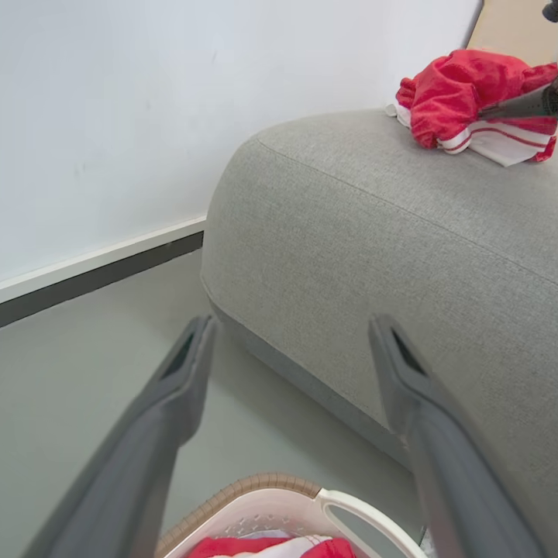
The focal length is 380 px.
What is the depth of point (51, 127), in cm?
46.1
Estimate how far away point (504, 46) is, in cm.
117.4
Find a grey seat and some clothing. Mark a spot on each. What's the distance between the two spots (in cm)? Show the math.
Grey seat: pixel (533, 264), depth ≈ 31.1 cm
Clothing: pixel (471, 78), depth ≈ 39.8 cm
Offset in the image plane ≈ 20.8 cm
Depth offset = 39.8 - 31.1 = 8.7 cm
Total distance = √(offset in the image plane² + depth offset²) = √(20.8² + 8.7²) = 22.5 cm
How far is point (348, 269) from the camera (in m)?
0.373
